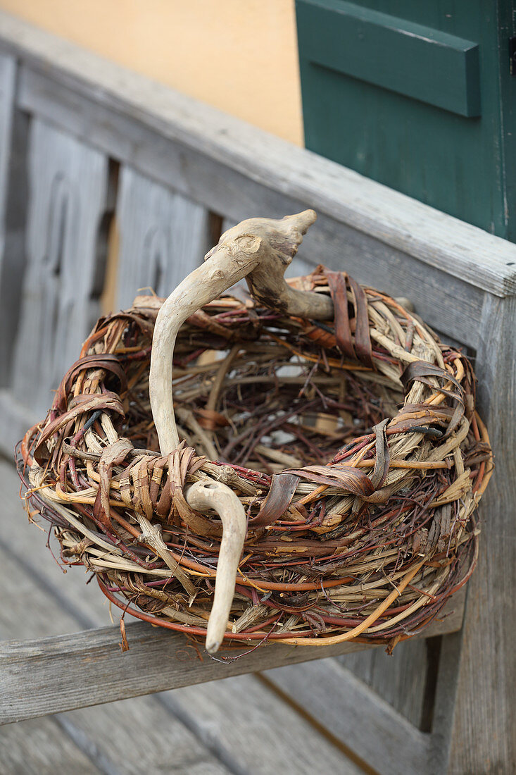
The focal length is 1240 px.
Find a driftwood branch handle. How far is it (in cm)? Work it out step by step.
Position in the image: (201, 287)
Endpoints: (208, 650), (251, 219)
Span in pixels = √((251 − 208)² + (650 − 219)²) = 433 px
Actual span ≈ 36.6 cm
Distance from the camera = focal length × actual span ÷ span in pixels = 1240 × 36.6 ÷ 433 = 104.8 cm
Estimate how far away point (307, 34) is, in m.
1.411
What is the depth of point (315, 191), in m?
1.372
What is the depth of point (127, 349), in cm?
116.0
